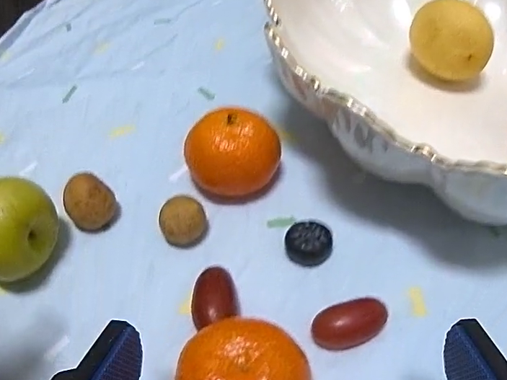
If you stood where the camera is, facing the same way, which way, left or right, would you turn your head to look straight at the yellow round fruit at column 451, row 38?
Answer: right
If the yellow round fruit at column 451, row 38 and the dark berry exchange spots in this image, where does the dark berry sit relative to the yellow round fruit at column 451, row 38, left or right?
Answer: right
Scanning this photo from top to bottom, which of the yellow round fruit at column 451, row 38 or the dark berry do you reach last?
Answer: the dark berry
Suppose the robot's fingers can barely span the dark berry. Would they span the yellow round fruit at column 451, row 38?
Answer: no
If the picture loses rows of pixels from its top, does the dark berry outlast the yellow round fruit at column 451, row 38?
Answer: yes
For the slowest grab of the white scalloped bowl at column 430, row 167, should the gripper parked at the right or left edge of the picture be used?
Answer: left
